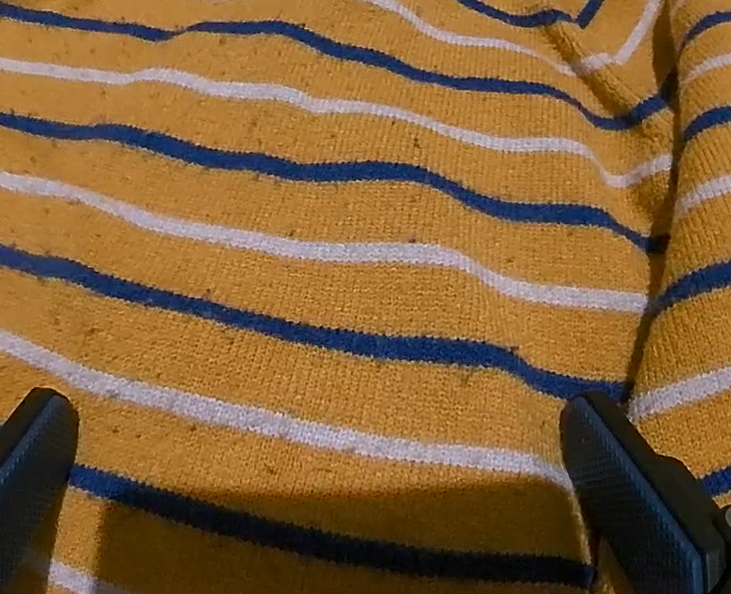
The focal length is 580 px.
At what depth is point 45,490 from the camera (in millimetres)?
88

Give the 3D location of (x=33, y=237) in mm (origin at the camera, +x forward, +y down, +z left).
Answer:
(122, -12, 79)

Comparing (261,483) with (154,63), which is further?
(154,63)

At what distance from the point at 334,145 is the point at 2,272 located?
86 mm

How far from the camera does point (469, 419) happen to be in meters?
0.106

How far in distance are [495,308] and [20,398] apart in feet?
0.327

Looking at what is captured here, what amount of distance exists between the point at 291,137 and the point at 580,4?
116mm

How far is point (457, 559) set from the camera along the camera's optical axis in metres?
0.096

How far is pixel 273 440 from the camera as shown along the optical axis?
0.104 m

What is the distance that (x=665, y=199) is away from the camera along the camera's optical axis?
0.127m

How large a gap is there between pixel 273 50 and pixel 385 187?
5.3cm

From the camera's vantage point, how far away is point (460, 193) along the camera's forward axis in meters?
0.130

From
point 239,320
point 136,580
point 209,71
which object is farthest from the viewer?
point 209,71

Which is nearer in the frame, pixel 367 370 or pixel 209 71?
pixel 367 370

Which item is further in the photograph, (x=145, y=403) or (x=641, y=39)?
(x=641, y=39)

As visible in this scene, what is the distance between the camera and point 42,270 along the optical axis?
118mm

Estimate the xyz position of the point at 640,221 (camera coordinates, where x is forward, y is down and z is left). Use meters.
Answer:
(0.130, -0.017, -0.067)

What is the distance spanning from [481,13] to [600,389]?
0.401 ft

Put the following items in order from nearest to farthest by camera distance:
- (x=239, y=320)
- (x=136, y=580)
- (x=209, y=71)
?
(x=136, y=580) < (x=239, y=320) < (x=209, y=71)

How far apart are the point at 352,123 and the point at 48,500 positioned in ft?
0.355

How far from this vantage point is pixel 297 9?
14.9 centimetres

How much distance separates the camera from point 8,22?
15.0 cm

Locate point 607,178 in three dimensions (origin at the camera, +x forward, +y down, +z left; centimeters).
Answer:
(13.6, -2.8, -6.2)
